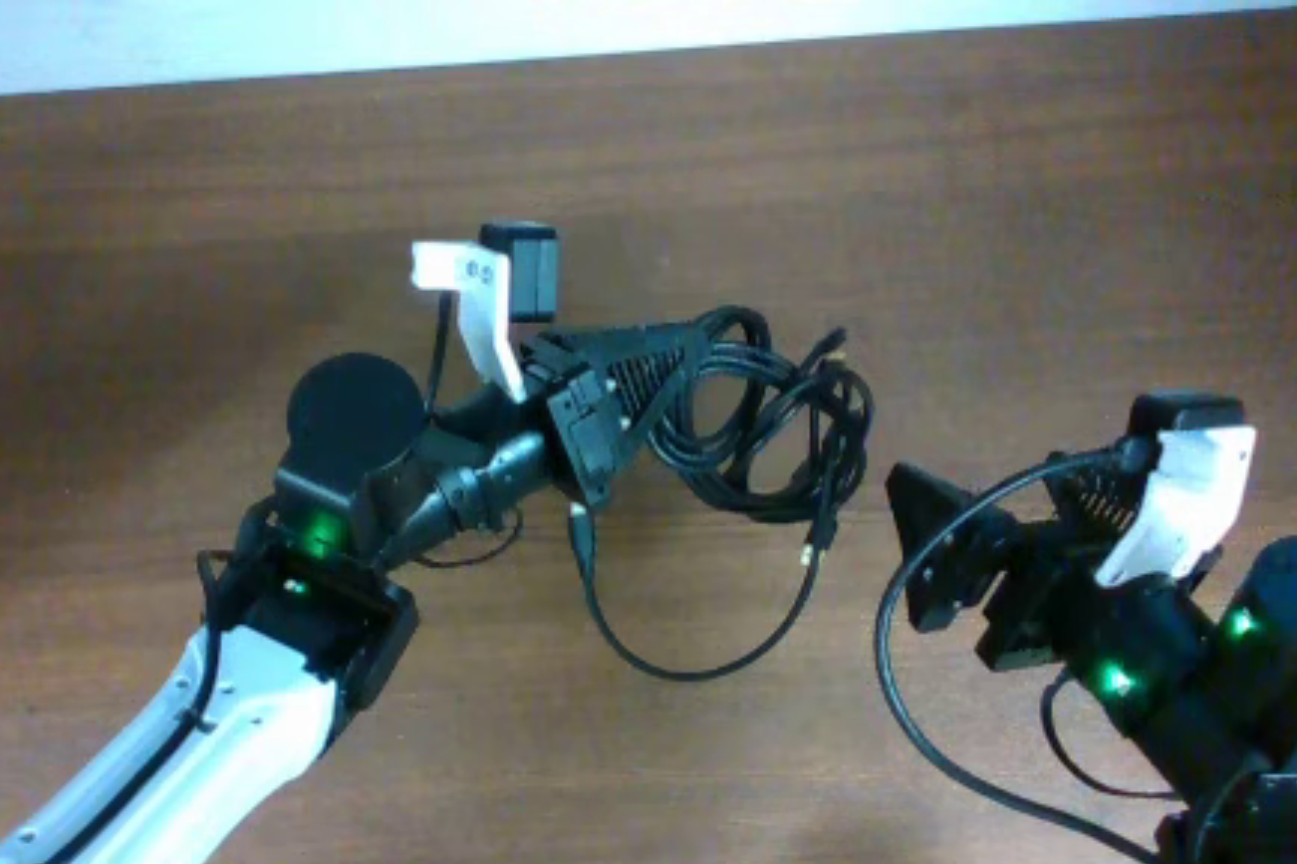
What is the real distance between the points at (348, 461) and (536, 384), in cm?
11.0
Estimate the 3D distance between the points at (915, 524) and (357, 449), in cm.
26.4
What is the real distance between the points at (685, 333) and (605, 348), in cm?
5.1
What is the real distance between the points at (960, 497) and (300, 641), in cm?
29.2
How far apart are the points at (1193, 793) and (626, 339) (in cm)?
30.9
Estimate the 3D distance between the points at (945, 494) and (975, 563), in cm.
4.2
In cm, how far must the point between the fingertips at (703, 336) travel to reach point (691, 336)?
1.1
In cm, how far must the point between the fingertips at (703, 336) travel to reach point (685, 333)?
1.5
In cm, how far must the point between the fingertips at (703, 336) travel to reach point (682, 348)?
1.6
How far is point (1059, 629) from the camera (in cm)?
59.0
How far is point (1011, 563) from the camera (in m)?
0.583
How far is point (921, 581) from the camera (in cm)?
61.6
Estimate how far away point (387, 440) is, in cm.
54.4
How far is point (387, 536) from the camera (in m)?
0.615
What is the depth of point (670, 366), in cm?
67.2
